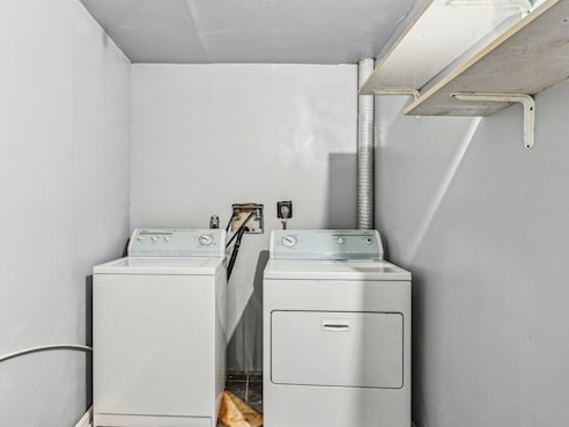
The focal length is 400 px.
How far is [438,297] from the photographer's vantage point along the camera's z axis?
5.77 feet

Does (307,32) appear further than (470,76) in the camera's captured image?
Yes

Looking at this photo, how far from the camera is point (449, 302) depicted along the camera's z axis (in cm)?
166

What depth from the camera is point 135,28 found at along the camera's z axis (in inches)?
86.5

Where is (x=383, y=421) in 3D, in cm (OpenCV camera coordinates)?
(46, 97, 188)

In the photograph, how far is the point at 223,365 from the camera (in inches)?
94.5

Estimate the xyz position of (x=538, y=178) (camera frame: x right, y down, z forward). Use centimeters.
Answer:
(70, -9, 116)

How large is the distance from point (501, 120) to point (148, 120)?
2.15 m

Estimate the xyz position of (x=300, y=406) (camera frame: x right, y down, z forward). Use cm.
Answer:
(7, 92, 188)

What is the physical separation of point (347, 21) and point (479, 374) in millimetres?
1787

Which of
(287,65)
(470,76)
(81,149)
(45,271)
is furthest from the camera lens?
(287,65)

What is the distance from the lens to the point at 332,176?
278cm

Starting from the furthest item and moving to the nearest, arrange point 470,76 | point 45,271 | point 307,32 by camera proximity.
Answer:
point 307,32, point 45,271, point 470,76

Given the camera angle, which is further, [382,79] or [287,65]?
[287,65]

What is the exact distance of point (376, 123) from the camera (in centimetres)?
265

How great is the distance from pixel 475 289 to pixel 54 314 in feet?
5.64

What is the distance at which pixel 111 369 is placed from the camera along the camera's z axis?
1949 millimetres

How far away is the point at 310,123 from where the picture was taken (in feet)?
9.07

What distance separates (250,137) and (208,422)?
5.79 feet

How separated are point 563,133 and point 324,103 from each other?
1.84 metres

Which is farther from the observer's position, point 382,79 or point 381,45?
point 381,45

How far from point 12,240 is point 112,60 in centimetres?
139

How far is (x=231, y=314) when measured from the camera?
2.72 metres
